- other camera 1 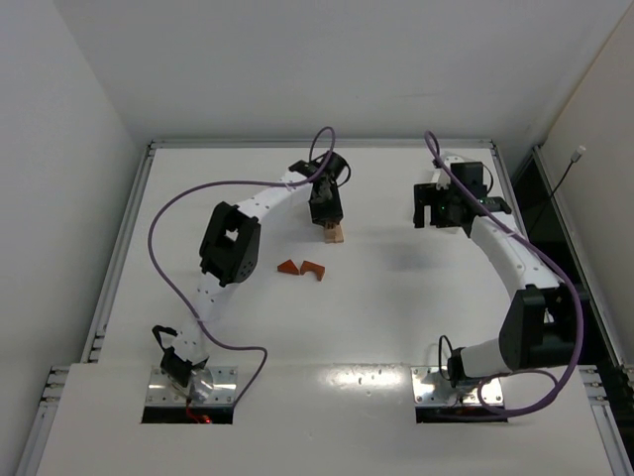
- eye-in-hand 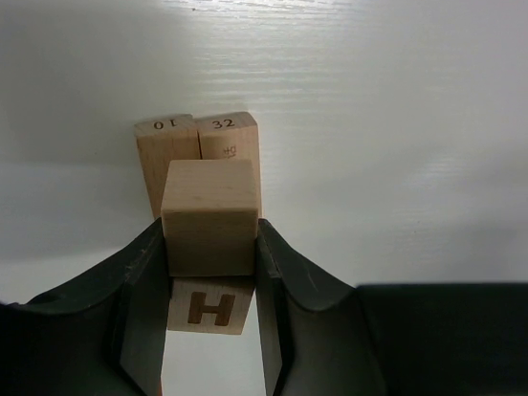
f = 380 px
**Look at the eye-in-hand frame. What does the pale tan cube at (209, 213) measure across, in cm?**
About 2.9 centimeters.

